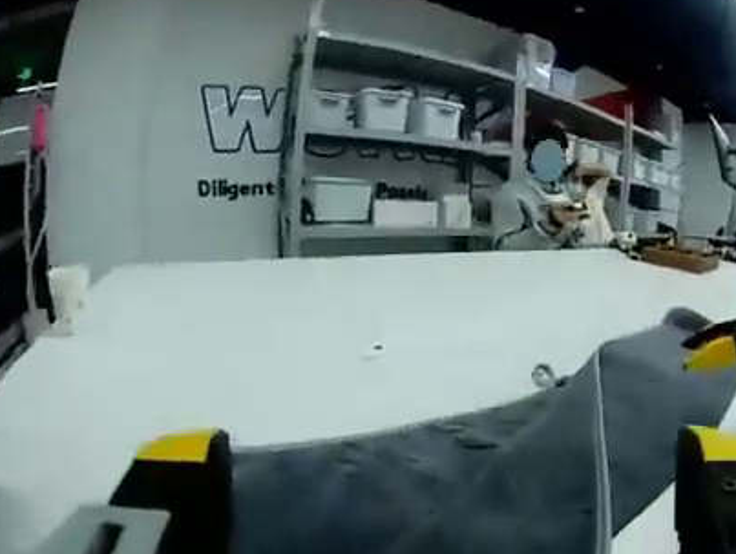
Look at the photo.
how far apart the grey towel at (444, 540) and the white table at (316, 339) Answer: Approx. 33 cm.
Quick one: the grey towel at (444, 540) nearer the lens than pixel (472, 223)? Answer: Yes.
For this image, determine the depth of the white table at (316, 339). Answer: Approx. 48 cm.
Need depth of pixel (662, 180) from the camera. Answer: Approx. 330 cm.
